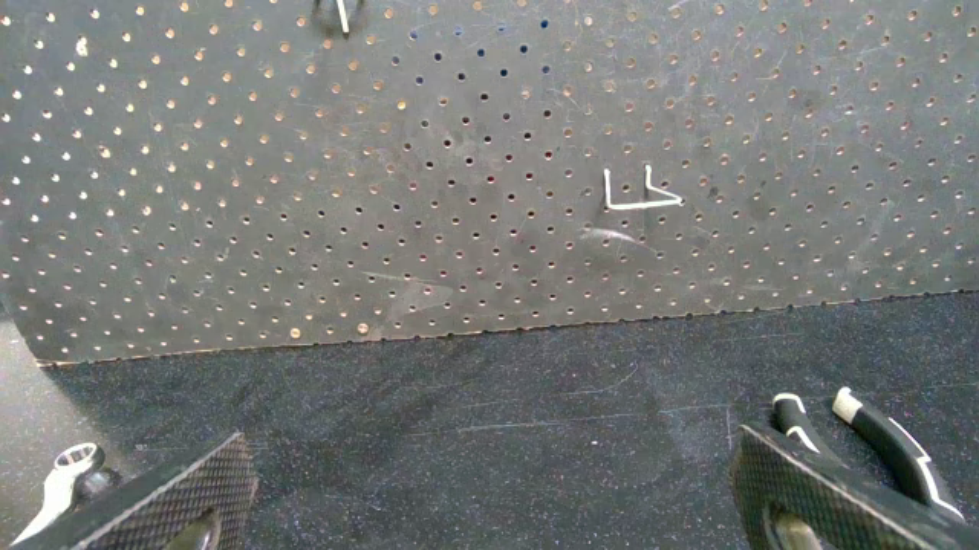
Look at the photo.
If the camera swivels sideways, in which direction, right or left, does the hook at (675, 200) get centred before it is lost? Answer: Right
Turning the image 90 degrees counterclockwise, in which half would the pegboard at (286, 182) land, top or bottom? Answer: Bottom
